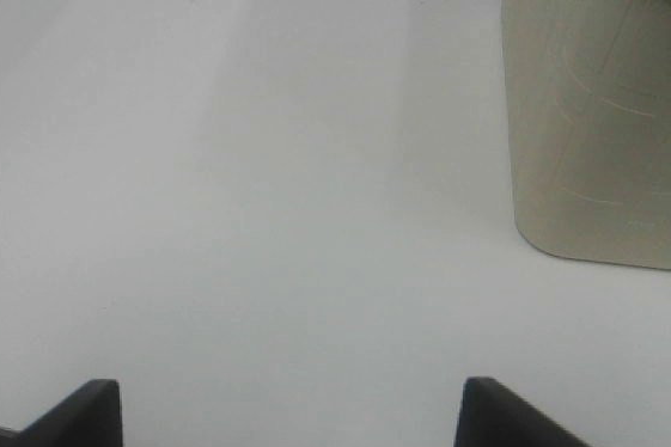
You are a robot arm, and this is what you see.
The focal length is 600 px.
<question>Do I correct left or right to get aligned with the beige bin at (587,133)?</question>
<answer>right</answer>
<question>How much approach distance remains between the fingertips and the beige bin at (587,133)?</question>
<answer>0.225 meters</answer>
